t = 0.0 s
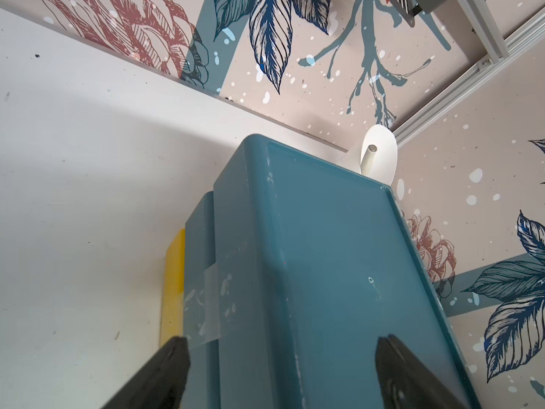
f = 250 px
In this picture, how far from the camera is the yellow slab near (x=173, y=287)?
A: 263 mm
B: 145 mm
A
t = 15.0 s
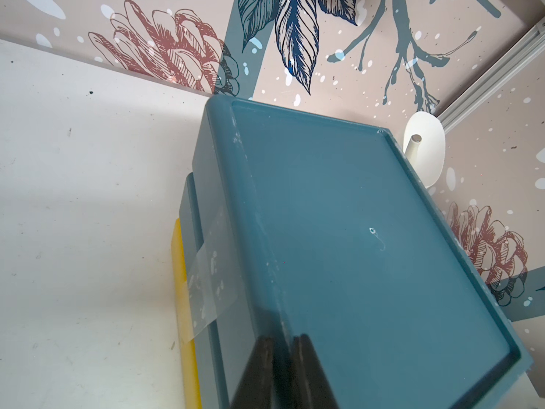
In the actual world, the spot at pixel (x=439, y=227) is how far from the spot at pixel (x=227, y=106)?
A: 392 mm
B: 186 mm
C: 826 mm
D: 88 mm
B
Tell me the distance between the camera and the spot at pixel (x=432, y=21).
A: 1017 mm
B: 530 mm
B
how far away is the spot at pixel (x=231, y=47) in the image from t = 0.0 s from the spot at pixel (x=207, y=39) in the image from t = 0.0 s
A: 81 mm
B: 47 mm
B
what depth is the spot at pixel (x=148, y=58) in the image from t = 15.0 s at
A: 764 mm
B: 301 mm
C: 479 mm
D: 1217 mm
C
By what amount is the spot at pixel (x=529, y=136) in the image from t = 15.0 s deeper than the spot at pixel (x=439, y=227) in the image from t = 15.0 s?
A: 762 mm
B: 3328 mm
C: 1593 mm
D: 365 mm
D
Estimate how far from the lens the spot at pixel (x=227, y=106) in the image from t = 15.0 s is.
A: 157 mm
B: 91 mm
A
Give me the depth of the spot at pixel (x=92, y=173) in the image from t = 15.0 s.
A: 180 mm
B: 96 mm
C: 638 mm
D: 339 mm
D
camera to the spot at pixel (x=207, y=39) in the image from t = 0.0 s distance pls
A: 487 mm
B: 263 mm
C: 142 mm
A
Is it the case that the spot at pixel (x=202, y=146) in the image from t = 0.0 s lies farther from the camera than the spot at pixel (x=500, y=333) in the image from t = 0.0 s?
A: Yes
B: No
B
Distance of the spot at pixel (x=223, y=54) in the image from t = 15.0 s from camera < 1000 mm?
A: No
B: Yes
B
